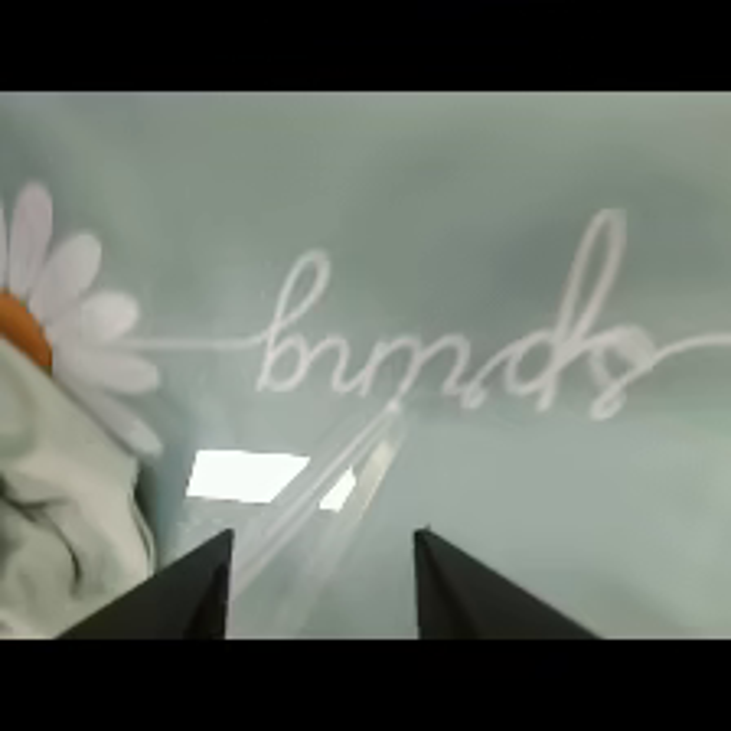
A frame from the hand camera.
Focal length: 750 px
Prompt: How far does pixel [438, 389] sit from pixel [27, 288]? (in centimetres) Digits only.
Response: 14.5

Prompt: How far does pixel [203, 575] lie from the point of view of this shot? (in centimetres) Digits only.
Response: 16.0

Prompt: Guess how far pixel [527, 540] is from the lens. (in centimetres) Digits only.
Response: 20.1

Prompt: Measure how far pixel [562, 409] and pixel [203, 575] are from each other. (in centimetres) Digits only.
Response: 9.3

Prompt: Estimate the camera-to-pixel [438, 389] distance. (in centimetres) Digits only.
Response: 19.4

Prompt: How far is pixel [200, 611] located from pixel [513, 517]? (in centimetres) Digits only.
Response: 9.0

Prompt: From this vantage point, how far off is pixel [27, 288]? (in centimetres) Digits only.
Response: 25.1

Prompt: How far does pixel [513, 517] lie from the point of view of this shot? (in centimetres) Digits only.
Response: 20.0

